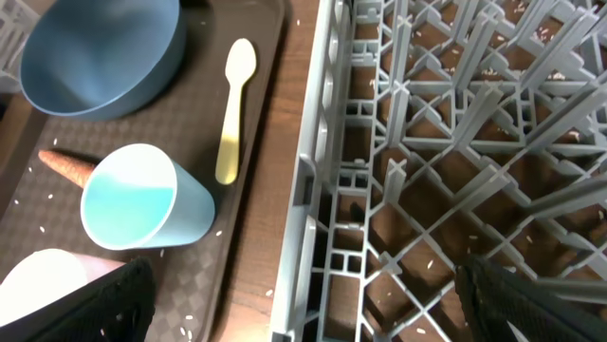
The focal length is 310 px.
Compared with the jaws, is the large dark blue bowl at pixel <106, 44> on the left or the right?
Left, that's it.
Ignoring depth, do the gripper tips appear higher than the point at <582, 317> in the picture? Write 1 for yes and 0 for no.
1.
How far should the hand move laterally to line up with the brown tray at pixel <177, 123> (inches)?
5.3 inches to the left, more or less.
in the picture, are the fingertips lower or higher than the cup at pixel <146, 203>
In the picture, the fingertips appear lower than the cup at pixel <146, 203>.
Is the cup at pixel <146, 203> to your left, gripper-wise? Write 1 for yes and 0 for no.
1
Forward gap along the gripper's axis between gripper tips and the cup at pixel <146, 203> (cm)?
15.4 centimetres in the pointing direction.
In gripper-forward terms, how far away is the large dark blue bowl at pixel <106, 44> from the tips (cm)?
Still 34.9 centimetres.
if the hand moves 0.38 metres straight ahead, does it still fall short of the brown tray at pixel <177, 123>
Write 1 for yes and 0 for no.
0
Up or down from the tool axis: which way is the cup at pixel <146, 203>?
You'd move down.
